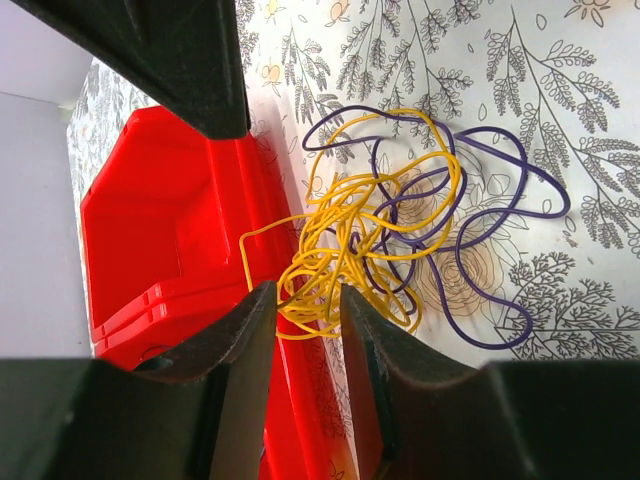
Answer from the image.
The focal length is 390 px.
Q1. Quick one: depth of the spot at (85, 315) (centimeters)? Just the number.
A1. 61.5

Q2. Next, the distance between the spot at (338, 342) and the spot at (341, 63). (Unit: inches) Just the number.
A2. 6.2

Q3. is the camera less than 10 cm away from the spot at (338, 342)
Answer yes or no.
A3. No

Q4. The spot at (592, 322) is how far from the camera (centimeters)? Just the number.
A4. 13.6

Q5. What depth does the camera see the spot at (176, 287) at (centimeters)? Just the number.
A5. 21.2

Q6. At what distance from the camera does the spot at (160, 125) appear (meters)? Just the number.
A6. 0.245

